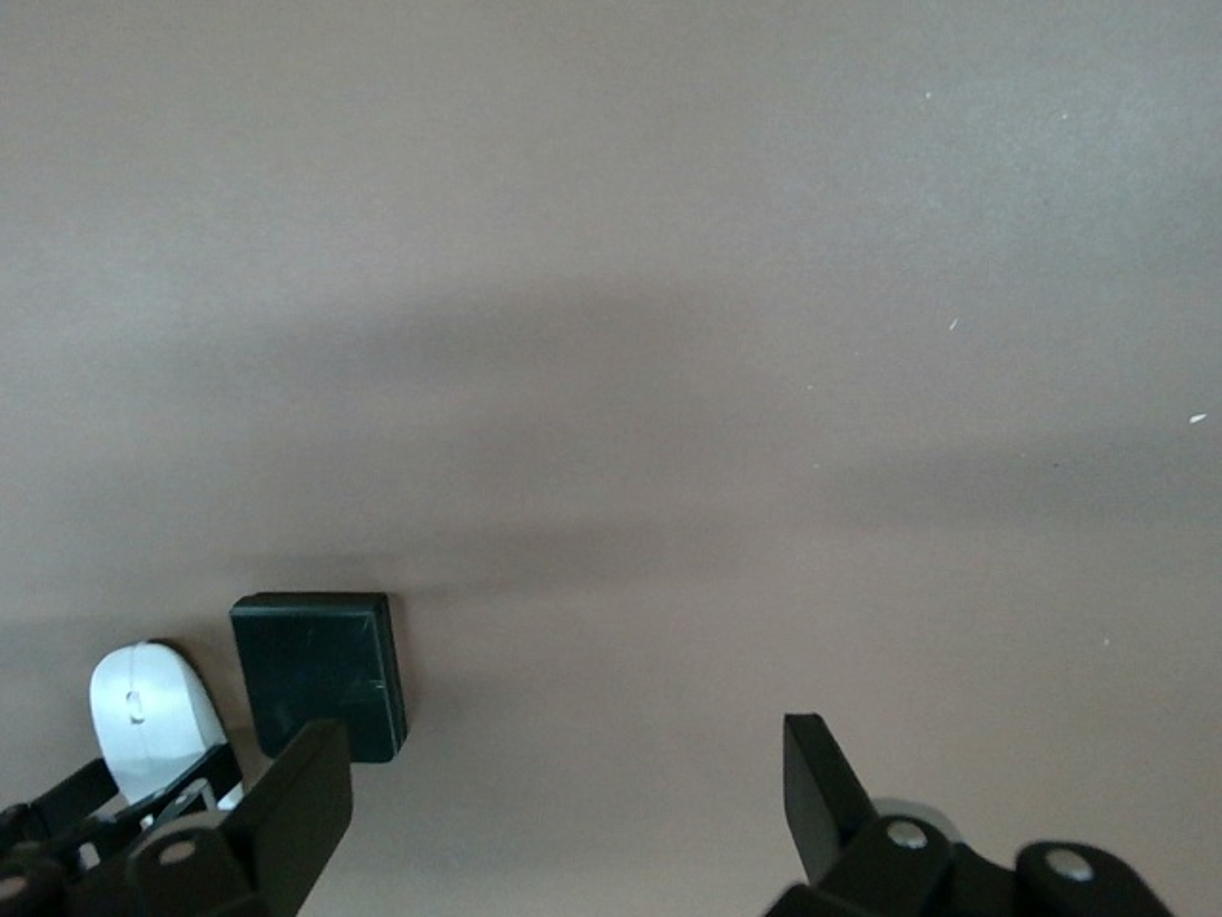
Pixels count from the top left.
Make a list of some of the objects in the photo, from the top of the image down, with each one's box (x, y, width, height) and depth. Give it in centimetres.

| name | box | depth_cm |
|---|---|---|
| black box | [229, 592, 180, 170] | 33.9 |
| white computer mouse | [90, 642, 135, 160] | 35.9 |

